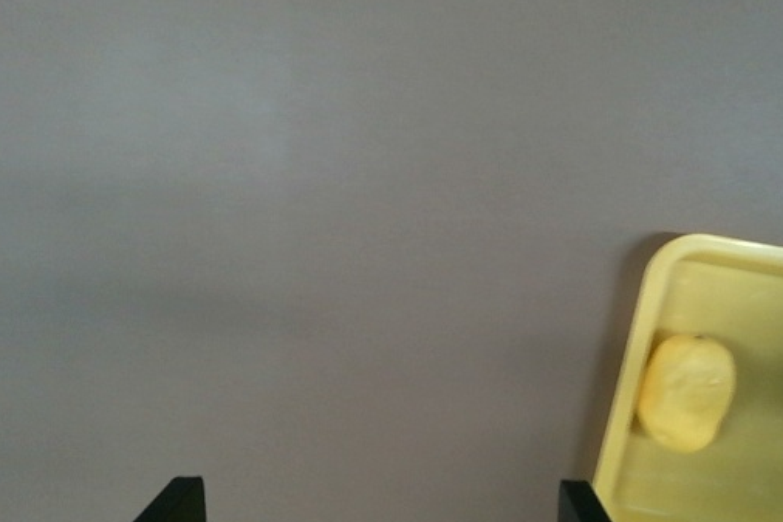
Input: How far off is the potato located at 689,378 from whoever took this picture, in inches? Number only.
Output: 17.0
